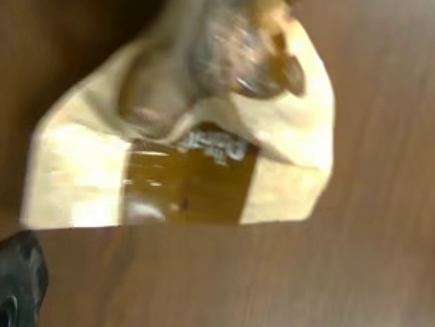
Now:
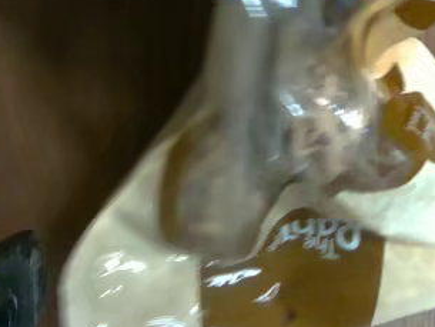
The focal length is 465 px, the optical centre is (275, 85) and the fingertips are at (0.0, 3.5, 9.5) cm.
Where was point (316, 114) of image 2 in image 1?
[228, 46]
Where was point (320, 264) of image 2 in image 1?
[212, 169]
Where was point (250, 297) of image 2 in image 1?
[160, 181]
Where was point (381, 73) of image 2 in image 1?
[271, 33]
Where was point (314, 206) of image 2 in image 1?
[216, 119]
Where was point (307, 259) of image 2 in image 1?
[204, 163]
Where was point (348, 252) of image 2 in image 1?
[233, 161]
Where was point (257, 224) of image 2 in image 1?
[177, 119]
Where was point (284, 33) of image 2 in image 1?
out of view
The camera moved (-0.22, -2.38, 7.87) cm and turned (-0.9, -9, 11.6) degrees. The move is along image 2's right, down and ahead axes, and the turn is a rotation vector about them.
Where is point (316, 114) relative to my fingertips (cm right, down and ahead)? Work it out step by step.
In image 1: (228, 46)
Lens distortion: small
Corrected for the turn = (228, 46) rotated by (0.9, 9, -11.6) degrees = (293, 42)
Parallax in y = 42 − 114 = -72 px
Pixels from centre = 42 − 85 = -43 px
Depth = (focal length × move down − pixels from centre × move ahead) / parallax = (465 × (-2.38) − (-43) × 7.87) / (-72) = (-1106.7 − (-338.41)) / (-72) = -768.29 / (-72) = 10.7 cm
Right of the camera = (x − centre x) × depth / focal length = (316 − 275) × 10.7 / 465 = 0.9 cm
Down from the camera = (y − centre y) × depth / focal length = (114 − 85) × 10.7 / 465 = 0.7 cm
From the fingertips = (right, down, depth) − fingertips = (0.9, 0.7, 10.7) − (0.0, 3.5, 9.5) = (0.9, -2.8, 1.2) cm
Between the fingers? no
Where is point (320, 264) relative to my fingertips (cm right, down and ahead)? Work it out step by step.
In image 1: (212, 169)
Lens distortion: small
Corrected for the turn = (212, 169) rotated by (0.9, 9, -11.6) degrees = (302, 165)
Parallax in y = 165 − 264 = -99 px
Pixels from centre = 165 − 85 = 80 px
Depth = (focal length × move down − pixels from centre × move ahead) / parallax = (465 × (-2.38) − 80 × 7.87) / (-99) = (-1106.7 − 629.6) / (-99) = -1736.3 / (-99) = 17.5 cm
Right of the camera = (x − centre x) × depth / focal length = (320 − 275) × 17.5 / 465 = 1.7 cm
Down from the camera = (y − centre y) × depth / focal length = (264 − 85) × 17.5 / 465 = 6.7 cm
From the fingertips = (right, down, depth) − fingertips = (1.7, 6.7, 17.5) − (0.0, 3.5, 9.5) = (1.7, 3.2, 8.0) cm
Between the fingers? no
